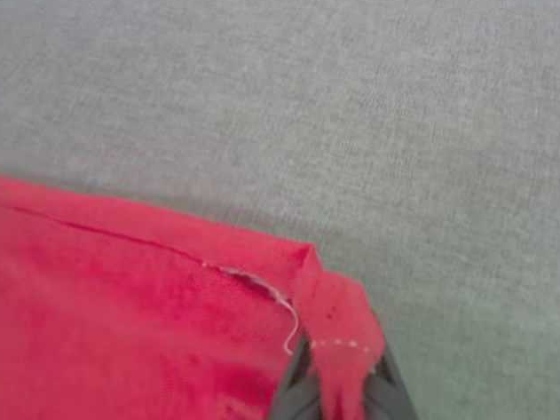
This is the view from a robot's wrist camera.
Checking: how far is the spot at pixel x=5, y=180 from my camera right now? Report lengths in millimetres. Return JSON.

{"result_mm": 183}

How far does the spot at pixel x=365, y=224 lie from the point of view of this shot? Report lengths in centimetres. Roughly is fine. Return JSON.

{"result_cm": 17}

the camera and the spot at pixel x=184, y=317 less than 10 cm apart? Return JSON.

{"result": false}

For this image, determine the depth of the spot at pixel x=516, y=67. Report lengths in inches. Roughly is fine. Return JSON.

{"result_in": 8}

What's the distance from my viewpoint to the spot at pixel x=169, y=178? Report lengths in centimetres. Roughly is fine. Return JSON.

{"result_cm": 18}

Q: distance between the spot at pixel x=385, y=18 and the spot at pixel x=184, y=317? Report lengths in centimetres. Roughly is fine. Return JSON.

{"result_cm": 17}

